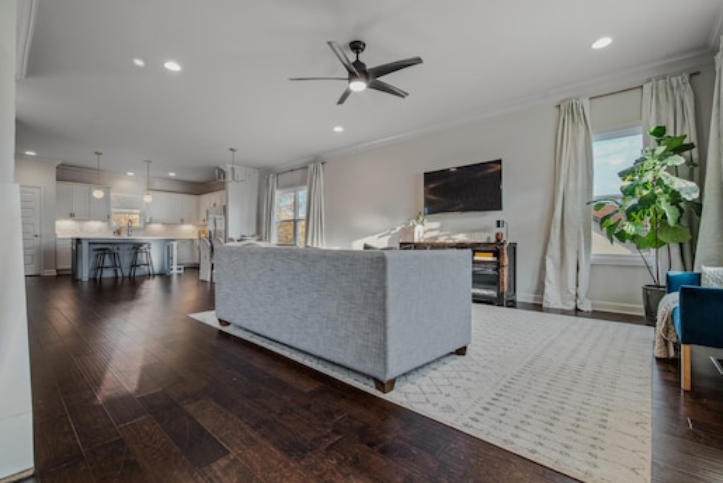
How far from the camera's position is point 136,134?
18.2 ft

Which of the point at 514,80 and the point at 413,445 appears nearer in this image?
the point at 413,445

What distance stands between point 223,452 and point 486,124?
4808 mm

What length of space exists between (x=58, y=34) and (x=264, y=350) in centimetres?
340

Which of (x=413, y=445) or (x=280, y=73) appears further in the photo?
(x=280, y=73)

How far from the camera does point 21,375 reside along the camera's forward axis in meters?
1.00

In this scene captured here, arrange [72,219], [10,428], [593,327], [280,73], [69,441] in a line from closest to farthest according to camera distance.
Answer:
[10,428]
[69,441]
[593,327]
[280,73]
[72,219]

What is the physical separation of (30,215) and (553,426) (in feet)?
31.9

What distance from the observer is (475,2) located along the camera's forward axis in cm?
252

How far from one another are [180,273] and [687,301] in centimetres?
846

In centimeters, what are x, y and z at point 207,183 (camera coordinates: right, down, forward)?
(-461, -172, 948)

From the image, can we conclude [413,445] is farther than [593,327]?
No

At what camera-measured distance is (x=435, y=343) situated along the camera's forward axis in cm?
188

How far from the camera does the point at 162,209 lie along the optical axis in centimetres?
886

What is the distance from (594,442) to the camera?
3.91ft

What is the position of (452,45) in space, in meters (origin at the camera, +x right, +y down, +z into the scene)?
(0.88, -1.86, 3.07)

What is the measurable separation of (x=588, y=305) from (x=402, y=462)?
3591mm

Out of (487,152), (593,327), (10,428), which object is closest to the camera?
(10,428)

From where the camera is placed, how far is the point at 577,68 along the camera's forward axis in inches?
136

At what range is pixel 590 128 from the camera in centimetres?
374

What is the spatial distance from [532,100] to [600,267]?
2.24 m

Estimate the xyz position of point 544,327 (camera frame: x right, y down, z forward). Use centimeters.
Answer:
(166, 79, 285)

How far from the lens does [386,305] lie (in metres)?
1.54
